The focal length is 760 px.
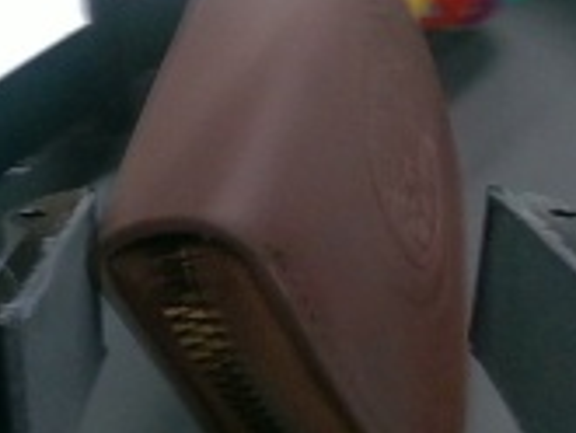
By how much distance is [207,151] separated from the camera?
8.5 cm

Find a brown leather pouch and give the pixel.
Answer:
(305, 155)

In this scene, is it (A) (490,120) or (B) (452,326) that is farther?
(A) (490,120)

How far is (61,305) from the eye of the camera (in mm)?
86

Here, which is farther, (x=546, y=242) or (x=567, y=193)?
(x=567, y=193)

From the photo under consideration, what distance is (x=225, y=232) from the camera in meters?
0.078

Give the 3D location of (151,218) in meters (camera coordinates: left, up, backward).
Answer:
(0.014, 0.000, -0.079)

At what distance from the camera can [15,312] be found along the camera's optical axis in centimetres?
7.6

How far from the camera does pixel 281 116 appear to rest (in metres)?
0.089

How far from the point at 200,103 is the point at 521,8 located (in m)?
0.194

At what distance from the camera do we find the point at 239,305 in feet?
0.322

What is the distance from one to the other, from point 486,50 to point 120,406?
0.159 meters

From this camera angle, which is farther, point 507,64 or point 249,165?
point 507,64

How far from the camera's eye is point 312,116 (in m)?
0.093

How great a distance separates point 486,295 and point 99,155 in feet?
0.402

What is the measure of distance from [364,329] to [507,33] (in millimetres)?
168

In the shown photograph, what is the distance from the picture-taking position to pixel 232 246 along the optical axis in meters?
0.079

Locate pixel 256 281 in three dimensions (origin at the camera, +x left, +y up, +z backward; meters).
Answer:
(0.004, -0.008, -0.090)
